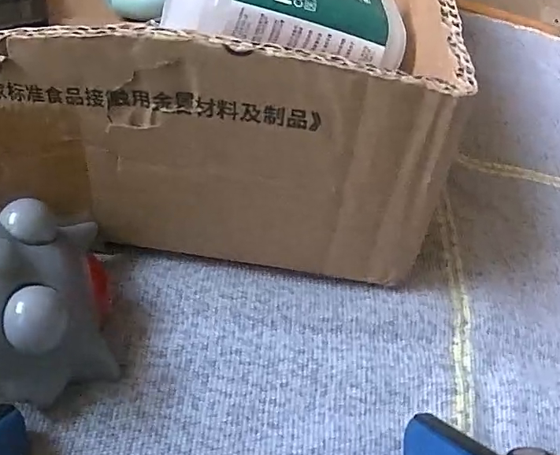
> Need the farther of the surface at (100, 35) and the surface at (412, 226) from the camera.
the surface at (412, 226)
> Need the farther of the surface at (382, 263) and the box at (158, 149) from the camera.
the surface at (382, 263)
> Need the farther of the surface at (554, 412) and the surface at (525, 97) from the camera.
the surface at (525, 97)
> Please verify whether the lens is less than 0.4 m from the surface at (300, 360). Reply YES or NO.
YES
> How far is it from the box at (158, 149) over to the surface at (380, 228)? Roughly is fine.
0.06 m
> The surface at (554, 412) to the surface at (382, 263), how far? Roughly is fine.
0.07 m
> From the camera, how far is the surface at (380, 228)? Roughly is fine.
0.16 m
